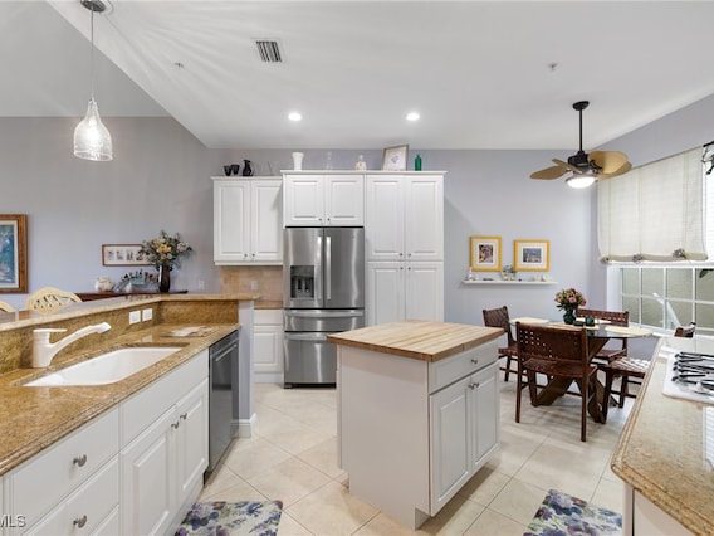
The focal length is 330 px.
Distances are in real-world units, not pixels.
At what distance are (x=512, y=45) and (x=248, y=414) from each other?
11.1 ft

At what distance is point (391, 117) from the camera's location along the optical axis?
11.5ft

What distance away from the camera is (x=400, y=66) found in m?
2.59

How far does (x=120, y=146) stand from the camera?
429 cm

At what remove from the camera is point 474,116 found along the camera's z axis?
3.53m

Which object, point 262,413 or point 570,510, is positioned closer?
point 570,510

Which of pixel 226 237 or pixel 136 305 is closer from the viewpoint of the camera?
pixel 136 305

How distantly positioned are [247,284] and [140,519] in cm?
326

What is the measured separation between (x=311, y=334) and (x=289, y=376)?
0.54m

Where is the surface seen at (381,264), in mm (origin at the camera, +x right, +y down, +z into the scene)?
(278, -37, 3920)

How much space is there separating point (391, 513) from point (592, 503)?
1164 millimetres

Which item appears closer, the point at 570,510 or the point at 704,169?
the point at 570,510

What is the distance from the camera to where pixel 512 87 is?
2.95 metres

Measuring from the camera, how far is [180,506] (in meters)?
1.61

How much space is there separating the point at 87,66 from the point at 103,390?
3.63 meters

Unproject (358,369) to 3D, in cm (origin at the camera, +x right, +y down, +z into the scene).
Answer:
(1, 57, 185)

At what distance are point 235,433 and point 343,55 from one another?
119 inches

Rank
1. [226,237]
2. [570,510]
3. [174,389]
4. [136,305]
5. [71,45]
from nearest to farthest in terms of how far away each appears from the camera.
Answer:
1. [174,389]
2. [570,510]
3. [136,305]
4. [71,45]
5. [226,237]

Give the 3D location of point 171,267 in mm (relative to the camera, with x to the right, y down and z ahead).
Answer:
(-2483, -8, 4282)

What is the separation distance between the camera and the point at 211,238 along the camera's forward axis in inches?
173

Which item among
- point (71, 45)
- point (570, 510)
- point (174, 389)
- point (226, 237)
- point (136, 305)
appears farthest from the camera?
point (226, 237)

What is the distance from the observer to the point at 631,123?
3769 mm

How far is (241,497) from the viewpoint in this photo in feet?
6.32
